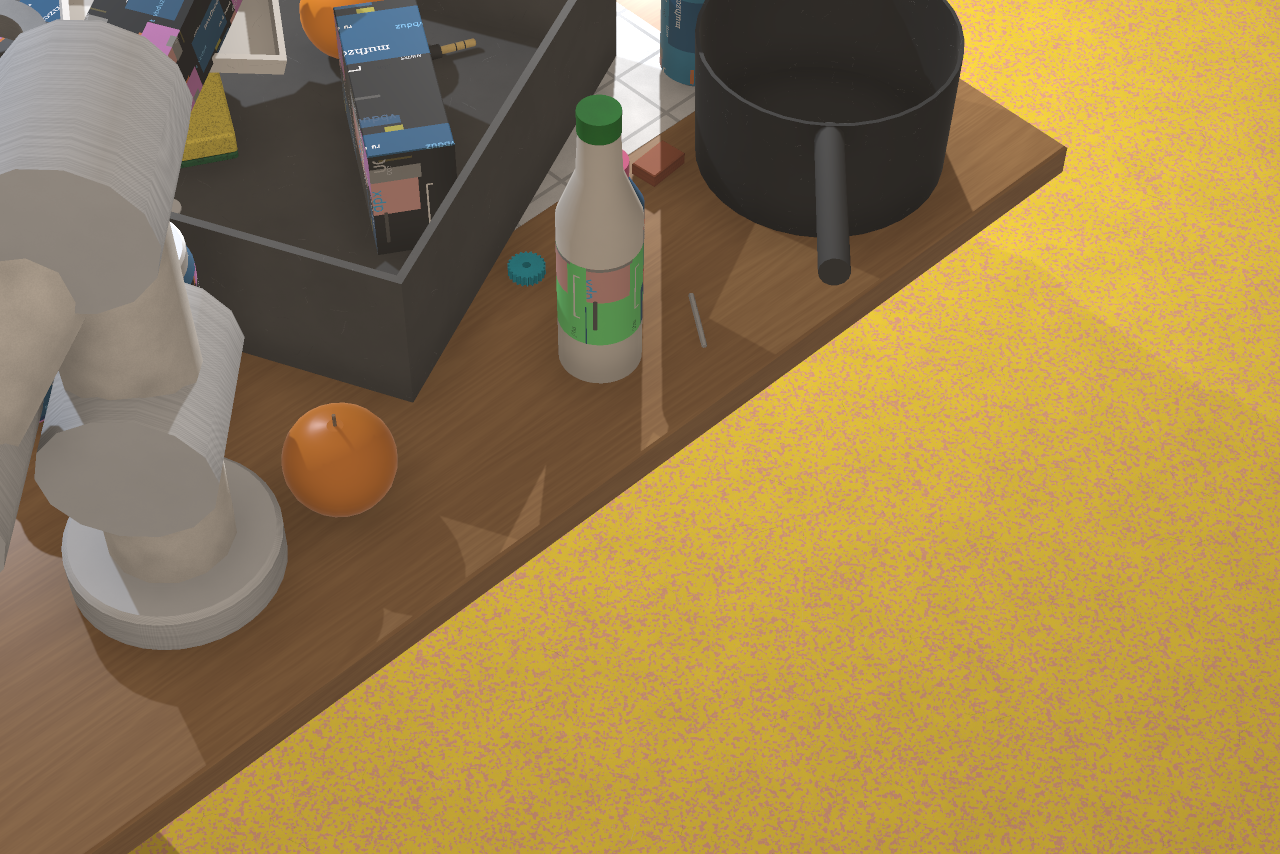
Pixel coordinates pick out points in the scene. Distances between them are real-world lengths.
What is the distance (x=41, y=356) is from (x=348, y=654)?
324mm

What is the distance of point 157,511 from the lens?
54.71 inches

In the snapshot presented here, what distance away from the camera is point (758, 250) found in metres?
1.724

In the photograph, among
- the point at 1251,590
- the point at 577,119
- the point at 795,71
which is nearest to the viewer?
the point at 577,119

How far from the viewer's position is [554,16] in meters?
1.851

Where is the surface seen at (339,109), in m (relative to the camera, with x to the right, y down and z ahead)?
(-0.237, -0.251, 1.816)

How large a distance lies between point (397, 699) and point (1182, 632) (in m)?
0.810

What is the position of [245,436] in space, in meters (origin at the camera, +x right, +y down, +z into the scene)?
(-0.274, 0.007, 1.601)

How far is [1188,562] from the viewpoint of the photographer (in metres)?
2.440

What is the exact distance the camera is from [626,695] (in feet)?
7.624

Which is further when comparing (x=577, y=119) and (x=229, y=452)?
(x=229, y=452)

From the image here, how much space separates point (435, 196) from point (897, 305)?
109.6 centimetres

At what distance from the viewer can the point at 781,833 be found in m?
2.222

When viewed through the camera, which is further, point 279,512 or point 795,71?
point 795,71

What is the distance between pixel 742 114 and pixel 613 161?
202 millimetres

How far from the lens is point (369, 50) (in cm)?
171.1

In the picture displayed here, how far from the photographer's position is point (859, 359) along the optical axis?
262.4 centimetres
